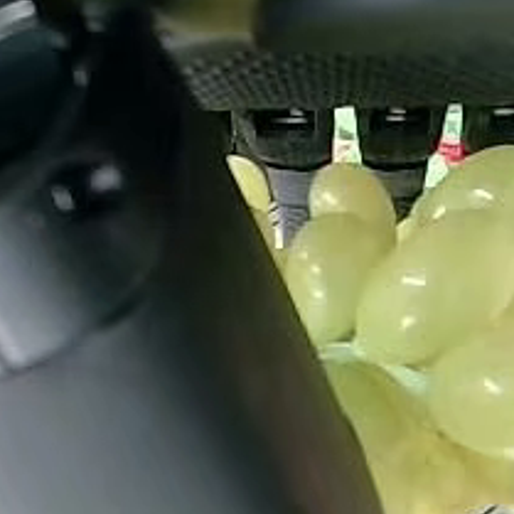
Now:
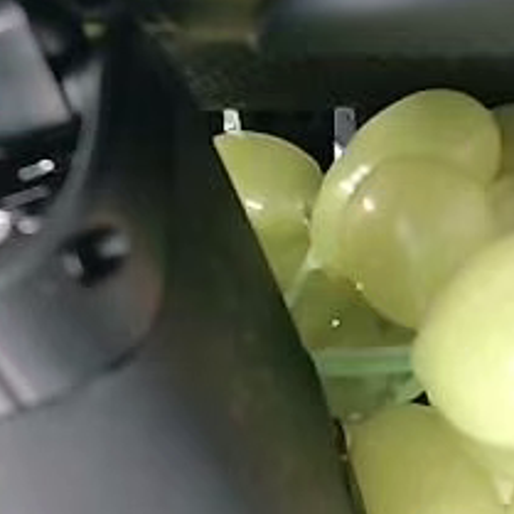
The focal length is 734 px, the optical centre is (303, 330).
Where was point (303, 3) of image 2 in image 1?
on the gripper
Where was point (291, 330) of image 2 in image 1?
moved
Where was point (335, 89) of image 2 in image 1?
on the gripper
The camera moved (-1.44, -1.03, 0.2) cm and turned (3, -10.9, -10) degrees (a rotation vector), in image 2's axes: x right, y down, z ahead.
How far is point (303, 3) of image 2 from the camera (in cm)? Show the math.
Match in image 1: it moves with the camera, so can't triangulate
Depth by eye ≈ 5.6 cm
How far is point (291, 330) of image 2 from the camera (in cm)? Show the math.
Match in image 1: it moved, so can't triangulate
Depth by eye ≈ 7.2 cm
